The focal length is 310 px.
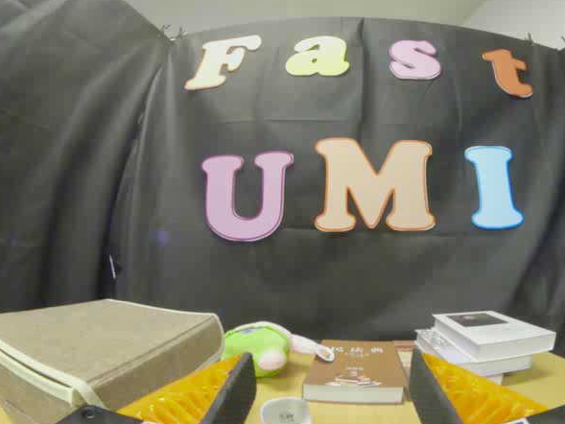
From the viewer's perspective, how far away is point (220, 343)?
0.38 meters

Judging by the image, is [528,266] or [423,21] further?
[423,21]

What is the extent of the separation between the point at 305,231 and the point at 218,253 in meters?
0.31

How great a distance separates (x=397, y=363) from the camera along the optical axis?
0.50 m

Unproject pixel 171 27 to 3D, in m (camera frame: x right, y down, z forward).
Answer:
(-0.680, -1.182, 1.388)

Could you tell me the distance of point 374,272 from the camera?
0.92 meters

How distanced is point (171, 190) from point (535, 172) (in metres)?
1.32

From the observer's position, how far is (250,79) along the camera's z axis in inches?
45.09

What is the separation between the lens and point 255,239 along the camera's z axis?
40.38 inches

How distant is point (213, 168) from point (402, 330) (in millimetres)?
893

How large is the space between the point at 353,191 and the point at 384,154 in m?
0.17

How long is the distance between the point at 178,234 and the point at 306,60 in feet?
2.91

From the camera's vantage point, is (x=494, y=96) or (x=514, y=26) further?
(x=514, y=26)

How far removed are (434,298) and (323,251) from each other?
38.9cm

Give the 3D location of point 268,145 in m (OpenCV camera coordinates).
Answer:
(-0.055, -0.264, 1.069)

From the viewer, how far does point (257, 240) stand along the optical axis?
102.5 centimetres

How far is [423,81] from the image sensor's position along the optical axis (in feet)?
3.23

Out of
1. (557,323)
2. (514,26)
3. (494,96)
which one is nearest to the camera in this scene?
(557,323)

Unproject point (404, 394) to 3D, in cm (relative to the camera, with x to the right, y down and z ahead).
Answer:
(18.2, 33.5, 39.4)

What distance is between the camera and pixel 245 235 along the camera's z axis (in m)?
1.04

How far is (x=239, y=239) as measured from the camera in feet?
3.41

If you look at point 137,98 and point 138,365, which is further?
point 137,98

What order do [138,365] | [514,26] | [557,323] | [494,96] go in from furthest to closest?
[514,26]
[494,96]
[557,323]
[138,365]
